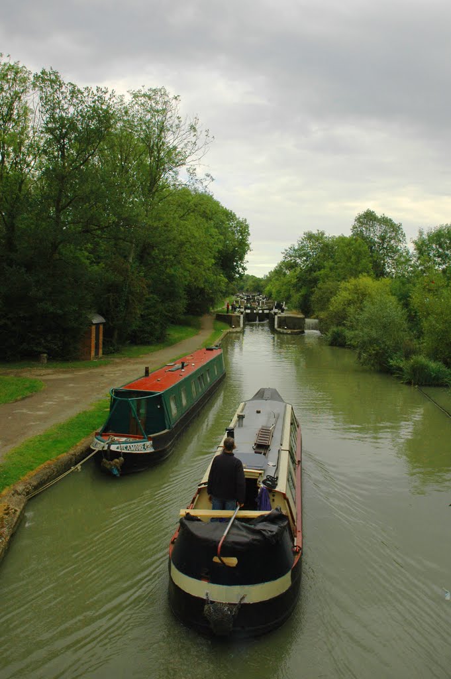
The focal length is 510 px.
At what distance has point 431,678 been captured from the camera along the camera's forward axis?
515 centimetres

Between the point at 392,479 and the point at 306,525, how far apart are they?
3.16 m

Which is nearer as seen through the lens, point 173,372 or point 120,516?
point 120,516

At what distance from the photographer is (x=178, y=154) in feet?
91.8

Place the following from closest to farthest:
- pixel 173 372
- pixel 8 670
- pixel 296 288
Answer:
pixel 8 670 → pixel 173 372 → pixel 296 288

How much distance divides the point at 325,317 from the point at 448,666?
37.0m

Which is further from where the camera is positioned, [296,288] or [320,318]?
[296,288]

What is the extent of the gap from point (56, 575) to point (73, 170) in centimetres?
1651

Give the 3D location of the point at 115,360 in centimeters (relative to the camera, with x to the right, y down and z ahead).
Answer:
(-478, 91, 2234)

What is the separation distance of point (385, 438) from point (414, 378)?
29.4 feet

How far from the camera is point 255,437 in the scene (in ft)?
31.2

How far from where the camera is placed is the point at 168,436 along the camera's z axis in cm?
1147

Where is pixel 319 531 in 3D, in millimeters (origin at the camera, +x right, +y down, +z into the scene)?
(1501, 3060, 8203)

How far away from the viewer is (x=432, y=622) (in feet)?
19.8

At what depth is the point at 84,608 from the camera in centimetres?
610

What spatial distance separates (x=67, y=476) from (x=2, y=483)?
1.71 metres

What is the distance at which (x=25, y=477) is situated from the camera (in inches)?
353

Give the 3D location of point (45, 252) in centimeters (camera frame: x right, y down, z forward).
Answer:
(-703, -340, 2006)

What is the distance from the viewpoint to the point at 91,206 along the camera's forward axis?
794 inches

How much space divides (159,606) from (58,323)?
16.3 m

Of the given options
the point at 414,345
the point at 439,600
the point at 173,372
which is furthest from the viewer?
the point at 414,345

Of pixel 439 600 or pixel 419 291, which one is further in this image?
pixel 419 291

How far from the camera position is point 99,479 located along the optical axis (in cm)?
1010
